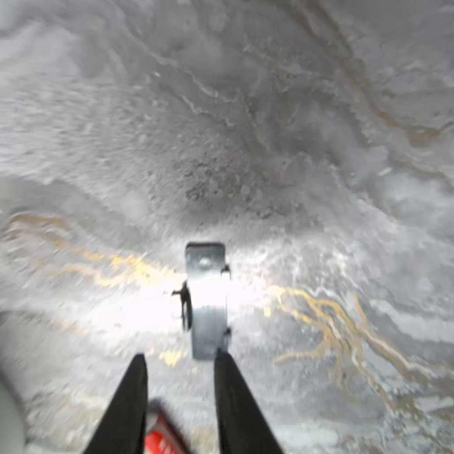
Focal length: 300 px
[request] With 10 millimeters more along my pointing direction, would I still be short of the small red cylindrical battery at pixel 163,445? Yes or no?
[reply] Yes
[request] Which one, up or down in the camera frame, makes the tool point straight at the small red cylindrical battery at pixel 163,445? Tell me briefly.
[reply] Move down in the image.
[request] Does the small red cylindrical battery at pixel 163,445 lie on the left-hand or right-hand side of the gripper? Tell me briefly.
[reply] Left, I think.
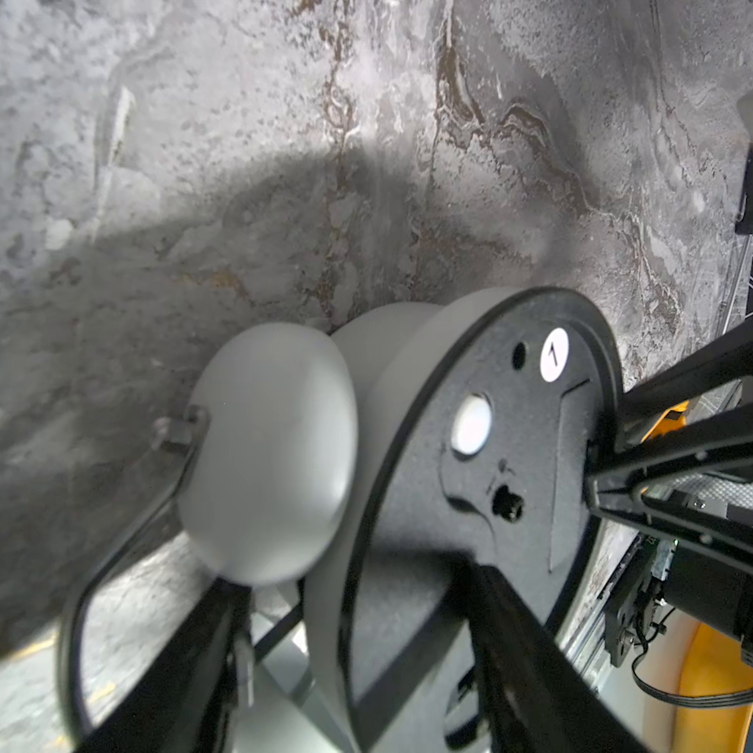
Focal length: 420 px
[request] Which one, up or down in the camera frame, makes the tool point straight at the sticker at pixel 554,354? Tell me briefly.
[reply] Move up in the image.
[request] Does the sticker at pixel 554,354 lie on the left-hand or right-hand side of the gripper? Tell me briefly.
[reply] Right, I think.
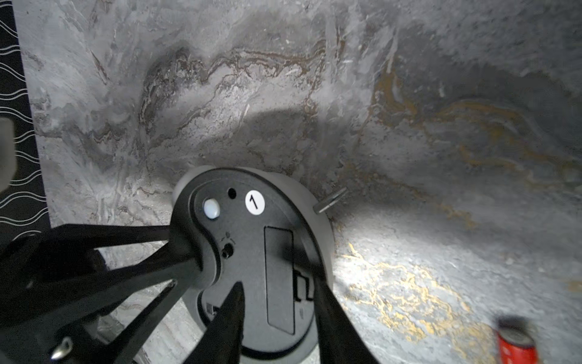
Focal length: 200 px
[request] Which one, up or down in the camera frame, makes the tool point straight at the small red cylindrical battery at pixel 518,352? Tell me briefly.
[reply] Move down in the image.
[request] Does the small red cylindrical battery at pixel 518,352 lie on the left-hand or right-hand side of the gripper? Tell me briefly.
[reply] Right, I think.
